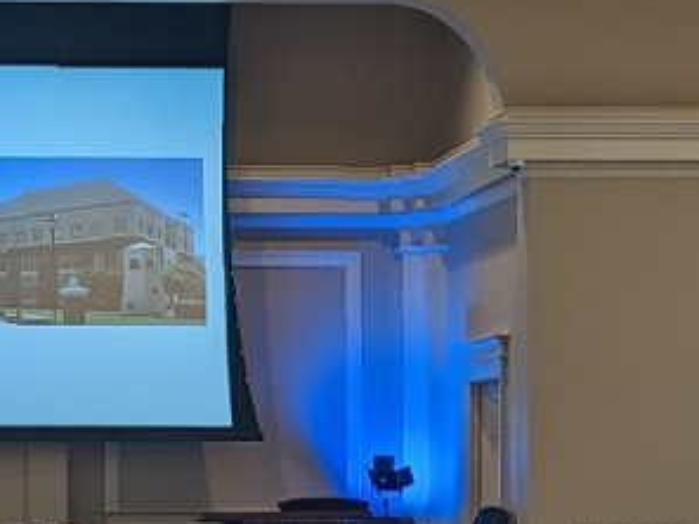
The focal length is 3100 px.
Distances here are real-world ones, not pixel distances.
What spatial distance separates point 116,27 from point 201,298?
1.63 meters

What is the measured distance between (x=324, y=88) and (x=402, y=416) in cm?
207

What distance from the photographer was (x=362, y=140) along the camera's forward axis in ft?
62.5

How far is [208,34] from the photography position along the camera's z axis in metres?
17.9

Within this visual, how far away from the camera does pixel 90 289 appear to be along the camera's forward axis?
17780 millimetres

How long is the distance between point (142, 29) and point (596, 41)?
124 inches

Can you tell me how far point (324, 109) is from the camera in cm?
1901

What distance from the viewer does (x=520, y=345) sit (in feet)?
52.3

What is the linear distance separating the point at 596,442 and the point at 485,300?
6.70 feet

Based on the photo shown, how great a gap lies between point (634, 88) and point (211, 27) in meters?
3.09

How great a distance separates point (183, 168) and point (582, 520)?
3.45 m

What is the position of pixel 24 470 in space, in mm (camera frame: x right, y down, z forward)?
(-1917, 1234, 18275)

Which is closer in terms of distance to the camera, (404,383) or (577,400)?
(577,400)

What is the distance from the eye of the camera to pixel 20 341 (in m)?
17.7

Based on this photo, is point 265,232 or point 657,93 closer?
point 657,93

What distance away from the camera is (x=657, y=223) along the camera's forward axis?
623 inches

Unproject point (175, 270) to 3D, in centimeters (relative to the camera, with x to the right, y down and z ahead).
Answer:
(-100, 5, 1776)

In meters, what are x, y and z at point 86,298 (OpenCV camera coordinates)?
(-1.51, 0.21, 17.78)

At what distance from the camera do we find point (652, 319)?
15.8 meters

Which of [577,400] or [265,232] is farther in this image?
[265,232]

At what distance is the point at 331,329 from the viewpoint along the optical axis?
62.3 ft
